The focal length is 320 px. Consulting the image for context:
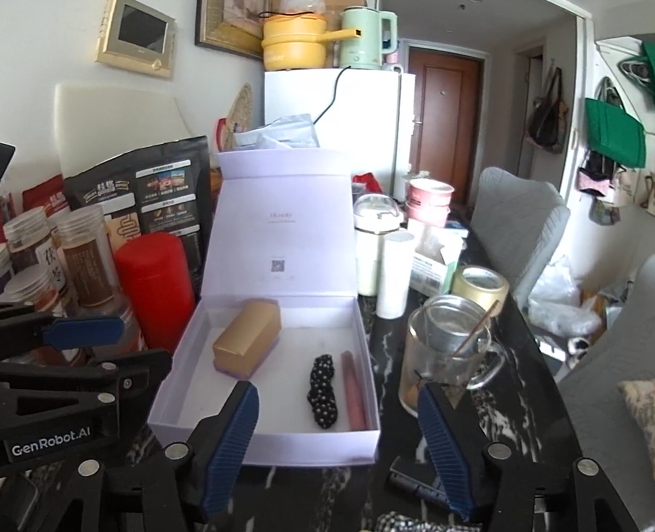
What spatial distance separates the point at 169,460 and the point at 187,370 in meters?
0.328

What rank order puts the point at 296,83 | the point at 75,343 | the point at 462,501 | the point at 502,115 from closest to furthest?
the point at 462,501, the point at 75,343, the point at 296,83, the point at 502,115

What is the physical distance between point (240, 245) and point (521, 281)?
543mm

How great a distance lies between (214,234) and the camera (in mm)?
480

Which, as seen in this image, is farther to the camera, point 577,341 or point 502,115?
point 502,115

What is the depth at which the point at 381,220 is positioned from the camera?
18.81 inches

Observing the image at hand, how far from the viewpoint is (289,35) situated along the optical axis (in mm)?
848

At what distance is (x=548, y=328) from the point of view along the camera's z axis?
1.475 meters

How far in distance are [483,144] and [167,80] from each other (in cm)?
351.2

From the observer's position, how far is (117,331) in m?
0.173

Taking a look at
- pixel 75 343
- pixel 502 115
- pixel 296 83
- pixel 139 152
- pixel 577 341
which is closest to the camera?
pixel 75 343

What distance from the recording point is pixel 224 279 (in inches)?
17.54

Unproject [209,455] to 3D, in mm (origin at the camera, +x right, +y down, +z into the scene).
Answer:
(-31, 47, 68)

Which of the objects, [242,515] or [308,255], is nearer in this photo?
[242,515]

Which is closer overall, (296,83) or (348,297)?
(348,297)

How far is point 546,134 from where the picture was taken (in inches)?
64.84

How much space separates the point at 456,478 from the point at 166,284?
1.255 feet

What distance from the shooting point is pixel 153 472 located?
2.27 inches

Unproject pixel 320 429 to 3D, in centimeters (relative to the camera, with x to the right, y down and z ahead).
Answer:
(-0.9, 17.1, 30.8)

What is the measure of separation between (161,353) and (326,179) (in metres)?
0.437

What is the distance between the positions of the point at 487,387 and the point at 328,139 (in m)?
0.912

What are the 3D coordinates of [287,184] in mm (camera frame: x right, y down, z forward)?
(-67, -138, 527)

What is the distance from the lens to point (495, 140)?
290.4cm
